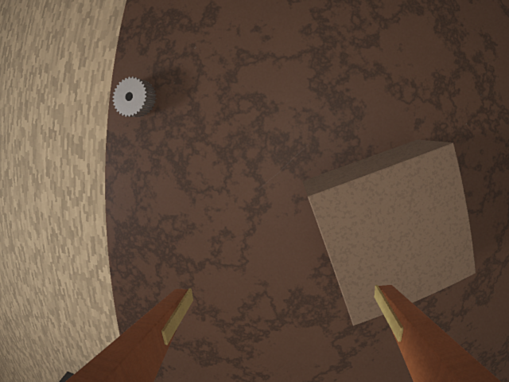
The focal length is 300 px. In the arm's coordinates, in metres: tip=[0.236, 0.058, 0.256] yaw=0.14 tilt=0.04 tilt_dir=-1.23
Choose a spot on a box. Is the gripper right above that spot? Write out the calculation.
Box: at (394, 224)
Going straight down, the gripper lands at: (284, 196)
Error right in the image ≈ 0.087 m
Error up in the image ≈ -0.009 m
Image right, in the arm's axes = (cos(yaw), sin(yaw)) = (cos(0.14), sin(0.14)) = (0.990, 0.140)
Image up, in the arm's axes = (-sin(yaw), cos(yaw)) = (-0.140, 0.990)
Move = error right · image right + error up · image up = 0.087 · (0.990, 0.140) + (-0.009) · (-0.140, 0.990) = (0.087, 0.003) m
New position = tip + move = (0.236, 0.058) + (0.087, 0.003) = (0.323, 0.061) m
Distance to move = √(0.087² + 0.003²) = 0.087 m
Lined up (within 0.02 m)? 0.087 ≥ 0.02, so no
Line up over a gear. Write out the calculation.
Gear: at (140, 97)
Going straight down, the gripper lands at: (284, 196)
Error right in the image ≈ -0.133 m
Error up in the image ≈ 0.103 m
Image right, in the arm's axes = (cos(yaw), sin(yaw)) = (cos(0.14), sin(0.14)) = (0.990, 0.140)
Image up, in the arm's axes = (-sin(yaw), cos(yaw)) = (-0.140, 0.990)
Move = error right · image right + error up · image up = -0.133 · (0.990, 0.140) + 0.103 · (-0.140, 0.990) = (-0.146, 0.083) m
New position = tip + move = (0.236, 0.058) + (-0.146, 0.083) = (0.090, 0.141) m
Distance to move = √((-0.146)² + 0.083²) = 0.168 m
Lined up already (within 0.02 m)? 0.168 ≥ 0.02, so no
